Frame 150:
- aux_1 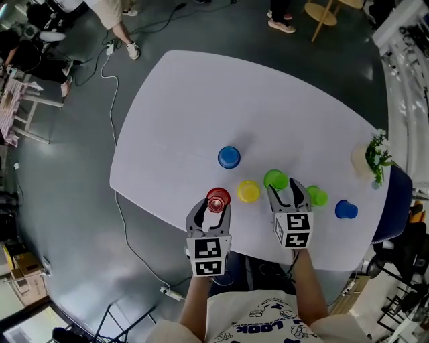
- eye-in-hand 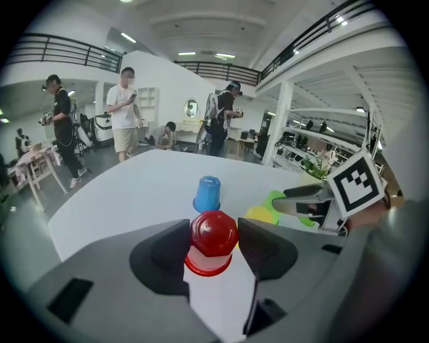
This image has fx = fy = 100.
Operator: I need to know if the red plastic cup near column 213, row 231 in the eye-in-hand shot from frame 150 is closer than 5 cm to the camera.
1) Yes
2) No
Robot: 2
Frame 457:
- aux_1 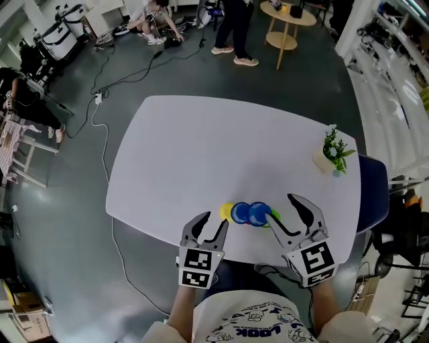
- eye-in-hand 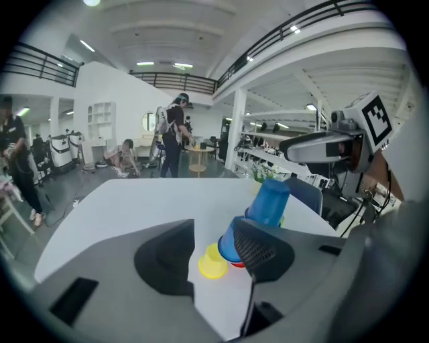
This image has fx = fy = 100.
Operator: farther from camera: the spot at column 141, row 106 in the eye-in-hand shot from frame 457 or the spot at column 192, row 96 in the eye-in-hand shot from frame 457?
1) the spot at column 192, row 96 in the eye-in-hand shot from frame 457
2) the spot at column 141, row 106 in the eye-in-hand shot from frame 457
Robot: 1
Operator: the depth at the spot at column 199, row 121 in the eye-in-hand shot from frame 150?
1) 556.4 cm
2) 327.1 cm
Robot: 2
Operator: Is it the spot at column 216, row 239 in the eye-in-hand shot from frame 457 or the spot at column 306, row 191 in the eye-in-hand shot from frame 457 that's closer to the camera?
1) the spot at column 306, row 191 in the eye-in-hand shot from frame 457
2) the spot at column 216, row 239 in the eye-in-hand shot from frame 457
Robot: 2
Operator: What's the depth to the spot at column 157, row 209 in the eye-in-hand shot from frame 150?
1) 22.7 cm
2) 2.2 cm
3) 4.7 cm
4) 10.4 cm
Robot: 1
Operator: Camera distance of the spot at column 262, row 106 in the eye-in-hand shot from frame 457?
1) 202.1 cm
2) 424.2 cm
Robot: 2
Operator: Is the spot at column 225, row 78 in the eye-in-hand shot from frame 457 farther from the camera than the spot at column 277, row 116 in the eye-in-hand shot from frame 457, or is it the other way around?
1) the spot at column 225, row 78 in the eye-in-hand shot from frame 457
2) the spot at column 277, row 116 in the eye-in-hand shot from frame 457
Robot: 1
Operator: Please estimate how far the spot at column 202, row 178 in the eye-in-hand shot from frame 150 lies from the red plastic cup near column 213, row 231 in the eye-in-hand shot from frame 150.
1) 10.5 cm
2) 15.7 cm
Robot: 2
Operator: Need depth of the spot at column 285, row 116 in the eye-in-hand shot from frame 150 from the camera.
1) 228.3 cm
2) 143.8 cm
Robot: 1
